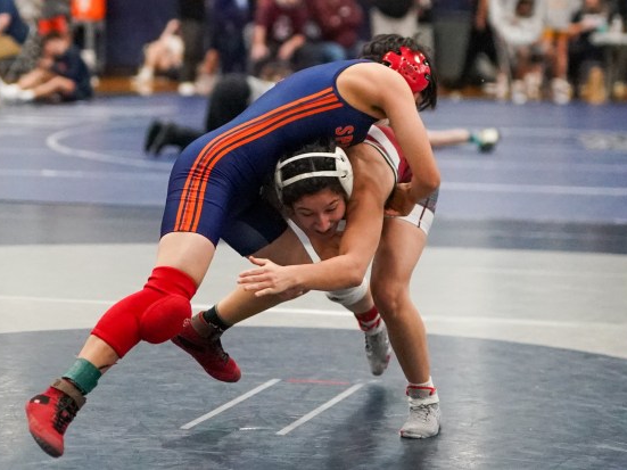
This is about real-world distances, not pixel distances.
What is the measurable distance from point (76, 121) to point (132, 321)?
11274 millimetres

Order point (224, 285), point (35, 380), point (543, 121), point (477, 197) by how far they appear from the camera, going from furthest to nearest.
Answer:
1. point (543, 121)
2. point (477, 197)
3. point (224, 285)
4. point (35, 380)

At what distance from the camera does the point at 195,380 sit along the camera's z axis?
4.59 metres

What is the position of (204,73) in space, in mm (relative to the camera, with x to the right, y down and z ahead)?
(-1446, -2139, 19223)

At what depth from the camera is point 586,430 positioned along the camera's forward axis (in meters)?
4.05

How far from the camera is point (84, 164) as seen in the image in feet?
36.4

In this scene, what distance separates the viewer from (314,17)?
1613cm

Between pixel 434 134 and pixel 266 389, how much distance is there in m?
1.83

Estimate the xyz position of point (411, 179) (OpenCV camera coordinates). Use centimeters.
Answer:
(28, -16, 421)

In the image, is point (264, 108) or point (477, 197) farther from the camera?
point (477, 197)

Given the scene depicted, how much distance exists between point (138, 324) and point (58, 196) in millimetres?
5896

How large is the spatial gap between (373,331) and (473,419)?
0.57 m

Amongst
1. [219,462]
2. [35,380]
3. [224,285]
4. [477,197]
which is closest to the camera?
[219,462]

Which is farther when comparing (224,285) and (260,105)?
(224,285)

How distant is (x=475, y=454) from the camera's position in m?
3.79

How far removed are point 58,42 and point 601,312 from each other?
11.6 m

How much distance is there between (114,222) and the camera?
8.15 metres

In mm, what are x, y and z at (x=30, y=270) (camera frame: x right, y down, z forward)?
(-1280, 159, 6556)

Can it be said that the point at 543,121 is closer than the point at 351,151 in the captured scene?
No

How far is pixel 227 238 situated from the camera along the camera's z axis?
13.5 ft

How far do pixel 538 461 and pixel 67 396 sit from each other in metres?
1.21

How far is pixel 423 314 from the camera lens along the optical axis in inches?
225

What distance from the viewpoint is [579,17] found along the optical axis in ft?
59.0
